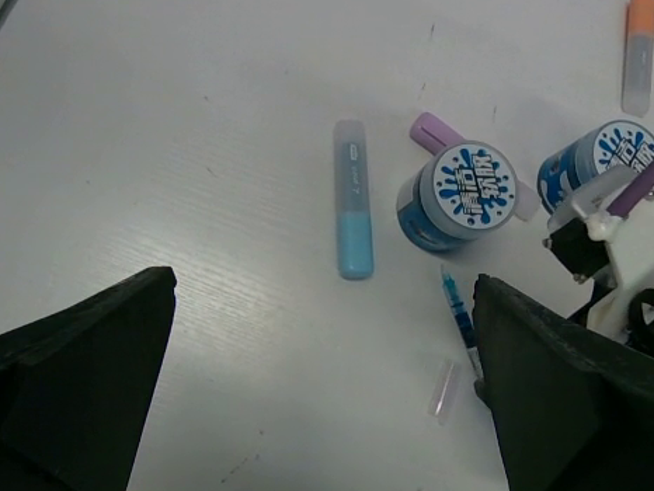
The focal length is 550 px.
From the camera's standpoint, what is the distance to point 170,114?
1.310 ft

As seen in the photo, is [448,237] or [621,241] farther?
[448,237]

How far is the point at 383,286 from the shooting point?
403 millimetres

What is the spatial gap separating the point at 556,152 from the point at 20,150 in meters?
0.408

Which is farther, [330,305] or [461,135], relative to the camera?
[461,135]

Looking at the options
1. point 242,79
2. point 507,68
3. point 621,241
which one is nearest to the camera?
point 621,241

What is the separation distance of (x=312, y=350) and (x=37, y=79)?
0.271 meters

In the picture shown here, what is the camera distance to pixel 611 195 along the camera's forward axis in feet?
0.729

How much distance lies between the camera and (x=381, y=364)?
0.392 m

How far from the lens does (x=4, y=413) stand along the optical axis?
7.9 centimetres

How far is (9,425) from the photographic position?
0.080 meters

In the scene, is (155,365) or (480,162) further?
(480,162)

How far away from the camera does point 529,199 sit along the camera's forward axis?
0.434 m

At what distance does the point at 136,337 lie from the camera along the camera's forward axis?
12.6 centimetres

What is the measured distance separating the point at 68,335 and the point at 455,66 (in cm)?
41.9

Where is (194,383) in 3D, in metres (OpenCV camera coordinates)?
(-0.087, 0.090, 0.368)

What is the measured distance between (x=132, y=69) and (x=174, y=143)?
0.213 feet

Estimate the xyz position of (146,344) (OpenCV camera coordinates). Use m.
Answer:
(-0.043, 0.023, 0.132)

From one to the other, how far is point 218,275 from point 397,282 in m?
0.129

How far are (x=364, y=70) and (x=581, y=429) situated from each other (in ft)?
1.281

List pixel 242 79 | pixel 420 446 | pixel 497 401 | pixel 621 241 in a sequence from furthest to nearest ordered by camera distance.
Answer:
pixel 242 79, pixel 420 446, pixel 621 241, pixel 497 401

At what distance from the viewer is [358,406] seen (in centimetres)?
38.4

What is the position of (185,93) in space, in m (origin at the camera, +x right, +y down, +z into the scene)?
(-0.104, -0.112, 0.404)
